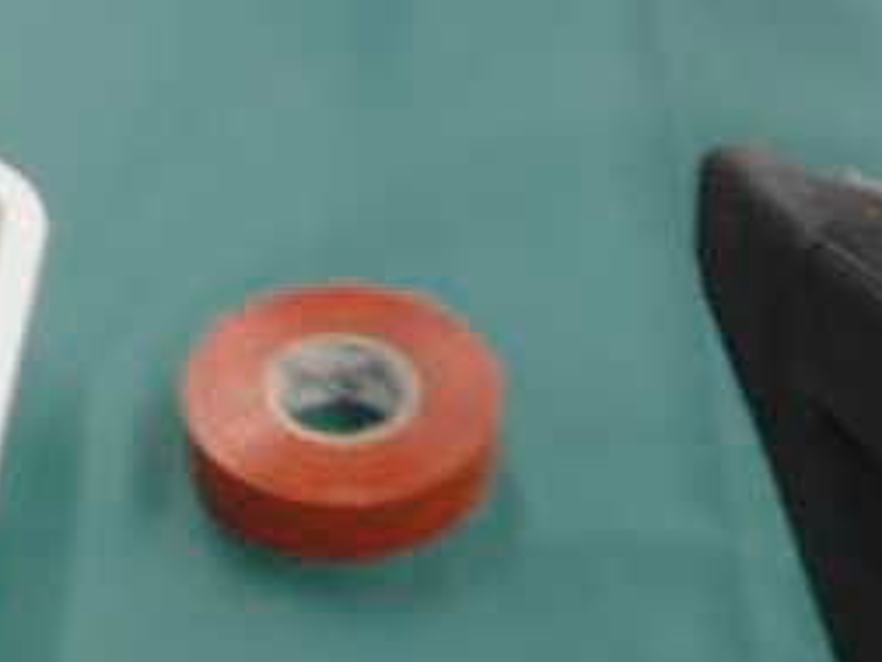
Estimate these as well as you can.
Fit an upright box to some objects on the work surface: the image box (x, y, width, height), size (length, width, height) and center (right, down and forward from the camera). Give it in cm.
- red tape roll: [182, 284, 318, 276]; [7.2, 7.2, 1.9]; [-2.5, 2.3, 53.4] cm

